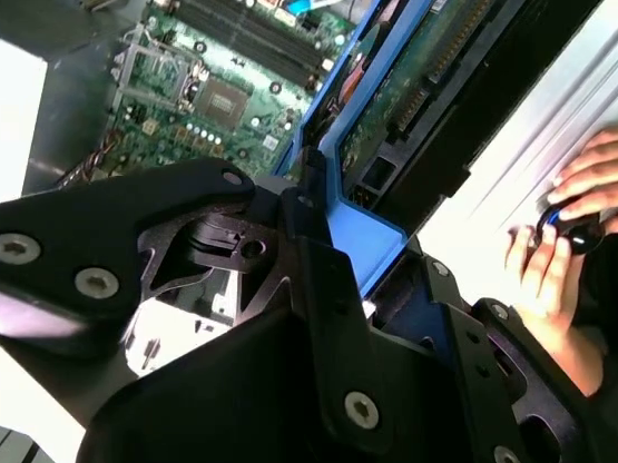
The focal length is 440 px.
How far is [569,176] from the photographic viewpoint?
1.474 feet

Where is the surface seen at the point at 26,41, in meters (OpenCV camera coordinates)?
(-0.174, -0.117, 0.271)

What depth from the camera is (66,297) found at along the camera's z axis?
64mm

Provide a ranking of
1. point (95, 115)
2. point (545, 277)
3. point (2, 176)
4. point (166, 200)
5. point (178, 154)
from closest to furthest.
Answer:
1. point (166, 200)
2. point (2, 176)
3. point (95, 115)
4. point (178, 154)
5. point (545, 277)

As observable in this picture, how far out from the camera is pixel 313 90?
16.02 inches

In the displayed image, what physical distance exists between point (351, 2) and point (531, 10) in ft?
0.995

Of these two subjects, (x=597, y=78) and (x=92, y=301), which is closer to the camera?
(x=92, y=301)

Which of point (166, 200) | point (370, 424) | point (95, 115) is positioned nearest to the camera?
point (370, 424)

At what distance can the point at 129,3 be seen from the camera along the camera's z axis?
383 millimetres

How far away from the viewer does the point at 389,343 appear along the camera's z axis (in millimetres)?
91

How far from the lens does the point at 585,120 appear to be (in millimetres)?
435

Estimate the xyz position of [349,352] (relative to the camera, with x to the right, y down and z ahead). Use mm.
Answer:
(7, 21, 75)

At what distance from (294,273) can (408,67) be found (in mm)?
80

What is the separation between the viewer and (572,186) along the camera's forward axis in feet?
1.443

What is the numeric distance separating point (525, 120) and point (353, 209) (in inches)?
15.17

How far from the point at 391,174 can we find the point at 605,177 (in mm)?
389

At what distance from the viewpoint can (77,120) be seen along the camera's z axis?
35.7cm

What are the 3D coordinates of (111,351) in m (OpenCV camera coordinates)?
(-0.031, 0.019, 0.070)

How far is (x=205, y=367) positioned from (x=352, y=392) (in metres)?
0.023

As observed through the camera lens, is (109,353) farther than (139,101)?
No

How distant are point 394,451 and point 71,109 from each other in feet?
1.163

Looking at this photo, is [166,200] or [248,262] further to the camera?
[248,262]

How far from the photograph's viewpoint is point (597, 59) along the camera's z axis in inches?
15.87
